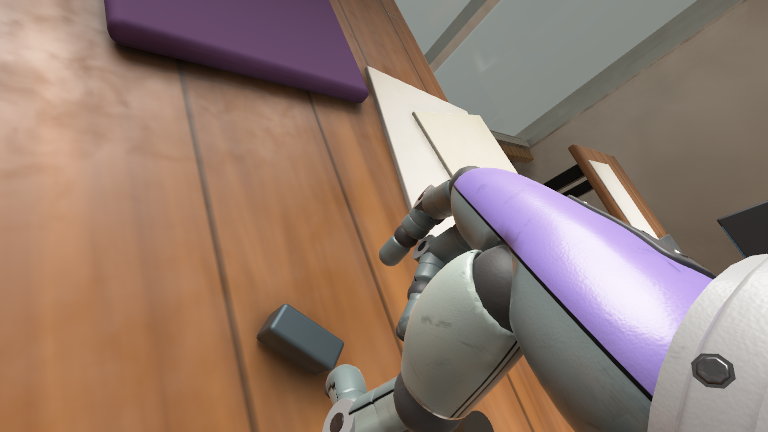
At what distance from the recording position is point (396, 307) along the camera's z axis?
0.938 ft

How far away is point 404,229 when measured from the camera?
17.8cm

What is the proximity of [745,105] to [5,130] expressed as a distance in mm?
2589

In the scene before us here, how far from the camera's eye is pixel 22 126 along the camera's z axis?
0.186 meters

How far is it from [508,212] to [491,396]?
279 millimetres

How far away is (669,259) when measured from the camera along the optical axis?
63 mm

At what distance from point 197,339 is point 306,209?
124 mm

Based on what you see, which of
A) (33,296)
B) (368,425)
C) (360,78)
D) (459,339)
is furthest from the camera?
(360,78)

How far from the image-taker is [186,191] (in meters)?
0.225

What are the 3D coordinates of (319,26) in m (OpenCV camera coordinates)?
(-0.076, -0.223, 0.391)

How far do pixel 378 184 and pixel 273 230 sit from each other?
13.5 cm

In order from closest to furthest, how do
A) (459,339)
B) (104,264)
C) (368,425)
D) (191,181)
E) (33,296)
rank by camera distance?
1. (459,339)
2. (368,425)
3. (33,296)
4. (104,264)
5. (191,181)

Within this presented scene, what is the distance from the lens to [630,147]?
80.25 inches

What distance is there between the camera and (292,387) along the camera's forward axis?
20.6cm

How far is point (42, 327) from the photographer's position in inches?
6.05

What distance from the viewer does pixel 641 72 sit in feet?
6.284

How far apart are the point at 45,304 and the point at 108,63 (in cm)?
17.2

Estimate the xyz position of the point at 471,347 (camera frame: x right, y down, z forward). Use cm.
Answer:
(2.1, 3.2, 8.0)

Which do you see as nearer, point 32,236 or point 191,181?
point 32,236

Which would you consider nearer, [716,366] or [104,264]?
[716,366]

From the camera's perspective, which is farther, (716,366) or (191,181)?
(191,181)

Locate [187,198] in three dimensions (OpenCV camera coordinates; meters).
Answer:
(-0.132, -0.012, 0.223)

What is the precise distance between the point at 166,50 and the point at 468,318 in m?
0.303
